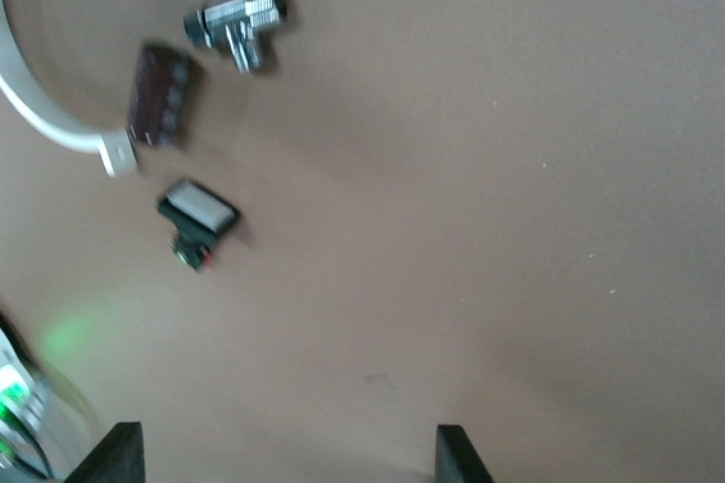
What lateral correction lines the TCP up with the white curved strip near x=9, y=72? 21.8 cm left
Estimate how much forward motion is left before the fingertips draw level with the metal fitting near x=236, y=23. 12.6 cm
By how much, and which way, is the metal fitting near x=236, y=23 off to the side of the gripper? 3.7 cm left
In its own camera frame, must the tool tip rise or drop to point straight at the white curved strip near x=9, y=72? up
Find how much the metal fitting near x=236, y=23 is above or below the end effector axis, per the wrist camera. 18.5 cm up
